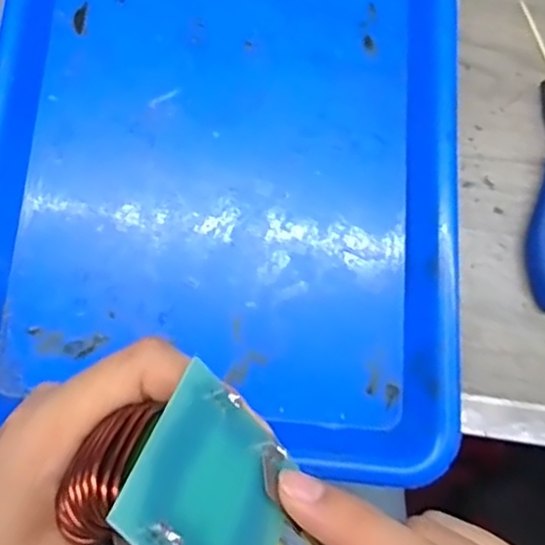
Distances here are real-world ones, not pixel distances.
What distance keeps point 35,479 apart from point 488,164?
0.29 metres

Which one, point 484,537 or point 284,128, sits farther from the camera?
point 284,128

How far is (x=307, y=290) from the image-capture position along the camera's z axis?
1.131 ft

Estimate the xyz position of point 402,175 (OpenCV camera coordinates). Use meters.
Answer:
(0.071, -0.057, 0.351)

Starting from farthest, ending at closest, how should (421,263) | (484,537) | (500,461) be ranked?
(500,461), (421,263), (484,537)

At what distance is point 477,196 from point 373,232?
0.06m

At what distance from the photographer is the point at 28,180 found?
33.8 centimetres

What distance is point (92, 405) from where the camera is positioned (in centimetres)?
17.2

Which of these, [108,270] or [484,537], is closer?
[484,537]

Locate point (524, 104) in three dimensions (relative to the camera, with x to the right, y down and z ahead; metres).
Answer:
(0.145, -0.100, 0.363)

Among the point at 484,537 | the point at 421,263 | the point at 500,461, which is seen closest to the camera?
the point at 484,537

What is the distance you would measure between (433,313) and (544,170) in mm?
109

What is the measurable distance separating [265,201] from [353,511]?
20.4cm

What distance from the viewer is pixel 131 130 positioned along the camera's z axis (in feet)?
1.14

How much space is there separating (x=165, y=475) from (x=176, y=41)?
0.28m

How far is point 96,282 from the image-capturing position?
0.34 meters

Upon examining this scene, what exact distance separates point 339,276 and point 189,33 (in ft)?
0.55

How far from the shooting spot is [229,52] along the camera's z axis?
1.156 feet

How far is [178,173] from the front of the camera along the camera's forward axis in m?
0.35

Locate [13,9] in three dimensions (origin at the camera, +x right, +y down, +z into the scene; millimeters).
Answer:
(-145, -148, 321)

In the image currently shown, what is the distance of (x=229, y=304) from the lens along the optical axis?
0.34 meters

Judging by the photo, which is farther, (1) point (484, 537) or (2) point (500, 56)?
(2) point (500, 56)

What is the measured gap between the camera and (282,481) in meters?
0.17
